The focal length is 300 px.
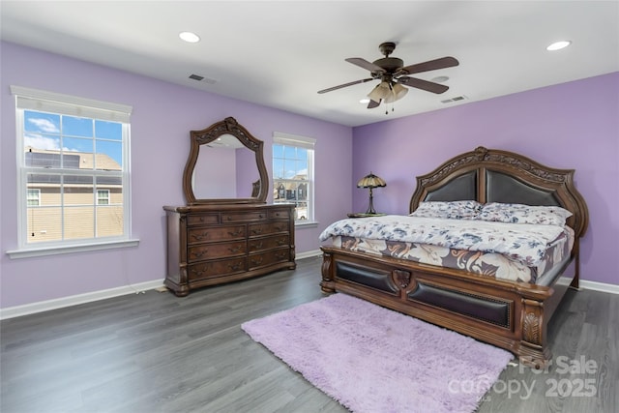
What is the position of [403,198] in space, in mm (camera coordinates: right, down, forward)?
(1689, -139, 5340)

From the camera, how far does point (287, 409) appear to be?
1610 mm

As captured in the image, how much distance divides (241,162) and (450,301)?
322 cm

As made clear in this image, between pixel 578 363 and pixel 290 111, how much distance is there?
4.56m

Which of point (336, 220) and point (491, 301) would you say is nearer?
point (491, 301)

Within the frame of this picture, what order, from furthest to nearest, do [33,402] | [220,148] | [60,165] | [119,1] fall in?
[220,148], [60,165], [119,1], [33,402]

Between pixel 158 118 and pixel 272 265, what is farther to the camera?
pixel 272 265

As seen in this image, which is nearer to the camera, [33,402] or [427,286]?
[33,402]

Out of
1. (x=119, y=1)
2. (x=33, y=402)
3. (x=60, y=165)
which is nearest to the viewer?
(x=33, y=402)

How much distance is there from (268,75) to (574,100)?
3716mm

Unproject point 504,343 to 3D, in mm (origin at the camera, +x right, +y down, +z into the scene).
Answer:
(1417, 999, 2168)

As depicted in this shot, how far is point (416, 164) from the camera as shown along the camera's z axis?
514 cm

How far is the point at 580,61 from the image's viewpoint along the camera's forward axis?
3090mm

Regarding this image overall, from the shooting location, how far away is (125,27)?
2.47 metres

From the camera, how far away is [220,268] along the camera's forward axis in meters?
3.71

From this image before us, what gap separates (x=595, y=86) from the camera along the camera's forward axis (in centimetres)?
349

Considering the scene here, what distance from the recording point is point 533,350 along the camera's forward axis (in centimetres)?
202

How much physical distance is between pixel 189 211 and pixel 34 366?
1.80 m

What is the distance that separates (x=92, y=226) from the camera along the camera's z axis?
3297 millimetres

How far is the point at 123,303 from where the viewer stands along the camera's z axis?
314 centimetres

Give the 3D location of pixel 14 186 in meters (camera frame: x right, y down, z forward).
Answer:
(-2.77, -0.19, 2.80)

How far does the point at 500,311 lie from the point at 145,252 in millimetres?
3661

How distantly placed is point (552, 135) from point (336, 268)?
10.7 ft
